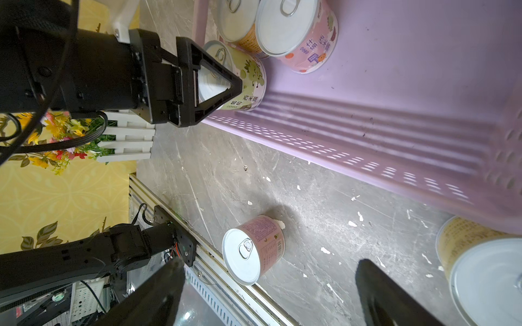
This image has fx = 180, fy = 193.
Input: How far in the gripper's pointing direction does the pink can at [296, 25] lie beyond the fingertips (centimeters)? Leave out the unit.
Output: 16.4
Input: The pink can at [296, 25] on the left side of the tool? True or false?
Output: False.
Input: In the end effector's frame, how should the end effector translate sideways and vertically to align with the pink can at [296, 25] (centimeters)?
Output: right by 2.9 and up by 12.2
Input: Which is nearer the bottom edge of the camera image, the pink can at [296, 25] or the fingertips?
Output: The fingertips.
